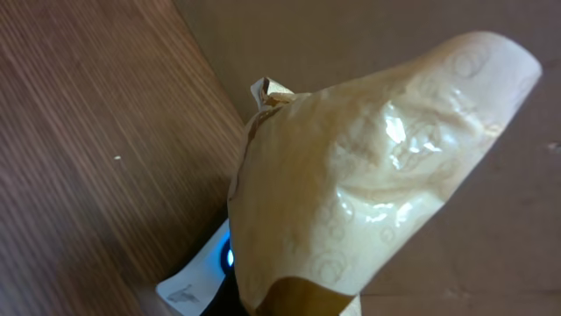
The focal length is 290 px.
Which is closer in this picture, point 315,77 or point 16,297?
point 16,297

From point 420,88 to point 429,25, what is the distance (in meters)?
0.152

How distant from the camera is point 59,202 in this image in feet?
0.637

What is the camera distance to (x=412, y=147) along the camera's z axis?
6.5 cm

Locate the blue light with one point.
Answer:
(226, 257)

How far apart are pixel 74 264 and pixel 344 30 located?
0.256m

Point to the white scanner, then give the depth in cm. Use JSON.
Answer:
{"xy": [191, 285], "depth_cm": 17.6}

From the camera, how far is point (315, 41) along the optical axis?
0.795 ft

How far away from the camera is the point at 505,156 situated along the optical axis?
18.2 centimetres

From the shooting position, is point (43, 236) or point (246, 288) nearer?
point (246, 288)

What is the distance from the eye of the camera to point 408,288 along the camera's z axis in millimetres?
269

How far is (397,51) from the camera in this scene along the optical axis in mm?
202

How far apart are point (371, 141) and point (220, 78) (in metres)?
0.286

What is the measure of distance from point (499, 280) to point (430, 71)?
22.5 centimetres

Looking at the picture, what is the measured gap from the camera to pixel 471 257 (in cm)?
22.0

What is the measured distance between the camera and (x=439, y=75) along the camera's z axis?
0.067 metres

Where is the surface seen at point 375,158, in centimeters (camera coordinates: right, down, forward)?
(2.2, 0.0, 6.5)

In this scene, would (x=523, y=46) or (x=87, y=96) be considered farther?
(x=87, y=96)

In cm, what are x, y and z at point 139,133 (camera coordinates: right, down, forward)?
(-12.0, -2.0, 24.5)

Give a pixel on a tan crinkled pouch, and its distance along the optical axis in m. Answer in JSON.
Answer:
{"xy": [351, 176], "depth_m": 0.065}
